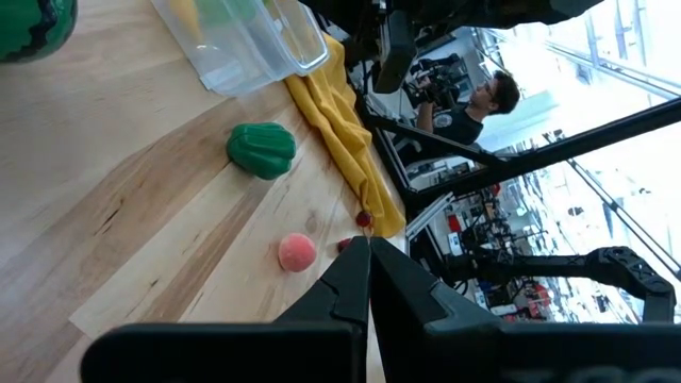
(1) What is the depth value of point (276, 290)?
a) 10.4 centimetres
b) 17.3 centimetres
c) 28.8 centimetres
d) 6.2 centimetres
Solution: c)
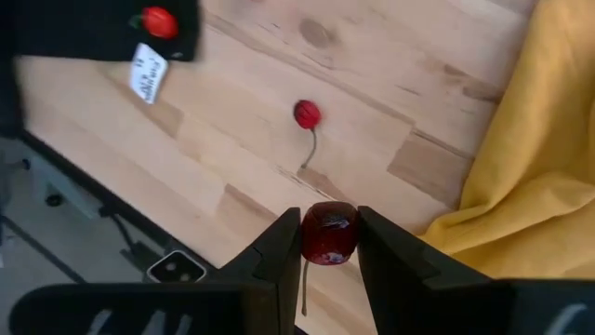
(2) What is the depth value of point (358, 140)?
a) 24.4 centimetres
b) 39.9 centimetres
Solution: a)
